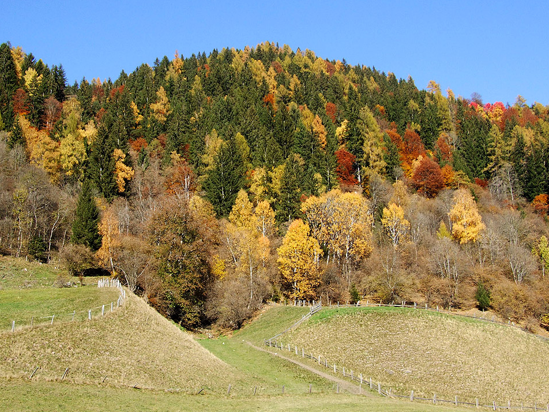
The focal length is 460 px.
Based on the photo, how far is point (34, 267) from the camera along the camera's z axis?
60.5m

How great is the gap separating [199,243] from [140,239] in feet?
46.8

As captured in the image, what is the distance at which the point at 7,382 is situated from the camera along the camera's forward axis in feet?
83.9

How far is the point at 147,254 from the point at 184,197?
21498 mm

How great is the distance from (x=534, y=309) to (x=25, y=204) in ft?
250

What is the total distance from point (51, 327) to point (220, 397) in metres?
13.1

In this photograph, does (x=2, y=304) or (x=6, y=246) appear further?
(x=6, y=246)

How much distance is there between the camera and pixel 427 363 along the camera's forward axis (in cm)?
4545

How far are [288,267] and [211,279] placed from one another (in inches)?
441

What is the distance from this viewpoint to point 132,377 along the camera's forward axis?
30.6 meters

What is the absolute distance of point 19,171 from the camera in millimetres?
75714

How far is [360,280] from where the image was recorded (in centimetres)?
7138

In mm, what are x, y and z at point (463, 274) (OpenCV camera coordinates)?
(30225, 10918, 73711)

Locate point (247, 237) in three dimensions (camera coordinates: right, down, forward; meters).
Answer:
(-3.97, 4.58, 67.21)

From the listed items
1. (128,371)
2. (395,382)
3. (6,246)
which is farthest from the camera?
(6,246)

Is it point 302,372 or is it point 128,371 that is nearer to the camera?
point 128,371

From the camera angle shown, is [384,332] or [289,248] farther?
[289,248]

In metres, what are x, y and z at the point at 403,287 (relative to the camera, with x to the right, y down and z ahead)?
(18.91, 11.90, 67.81)

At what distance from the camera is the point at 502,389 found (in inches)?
1646

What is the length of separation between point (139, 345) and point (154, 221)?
24.3m

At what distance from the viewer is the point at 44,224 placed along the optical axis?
2728 inches

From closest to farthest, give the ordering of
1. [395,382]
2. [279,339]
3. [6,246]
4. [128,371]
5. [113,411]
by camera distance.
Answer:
[113,411] → [128,371] → [395,382] → [279,339] → [6,246]

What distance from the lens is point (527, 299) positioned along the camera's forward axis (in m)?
68.0
